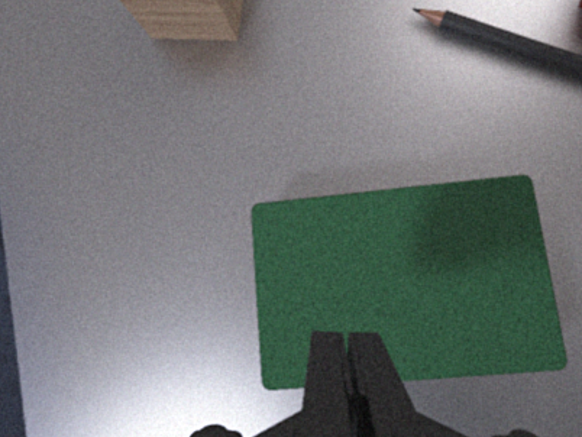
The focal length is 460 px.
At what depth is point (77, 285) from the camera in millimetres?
199

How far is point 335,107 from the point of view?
19.3cm

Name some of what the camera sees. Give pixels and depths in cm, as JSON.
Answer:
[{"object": "sponge", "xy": [408, 279], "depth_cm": 15.4}]

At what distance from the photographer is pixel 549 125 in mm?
178

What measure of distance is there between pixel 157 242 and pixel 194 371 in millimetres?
54

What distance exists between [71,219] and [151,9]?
95 millimetres

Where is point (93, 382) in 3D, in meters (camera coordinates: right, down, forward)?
(-0.078, 0.065, 0.191)

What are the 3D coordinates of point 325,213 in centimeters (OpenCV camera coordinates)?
(1.2, -0.2, 16.1)

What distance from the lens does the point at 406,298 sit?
0.15m

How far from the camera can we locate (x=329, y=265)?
0.520ft

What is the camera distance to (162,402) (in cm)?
18.6

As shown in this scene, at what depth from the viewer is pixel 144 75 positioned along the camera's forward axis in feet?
0.69

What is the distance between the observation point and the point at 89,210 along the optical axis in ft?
0.67

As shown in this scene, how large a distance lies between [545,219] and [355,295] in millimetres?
82
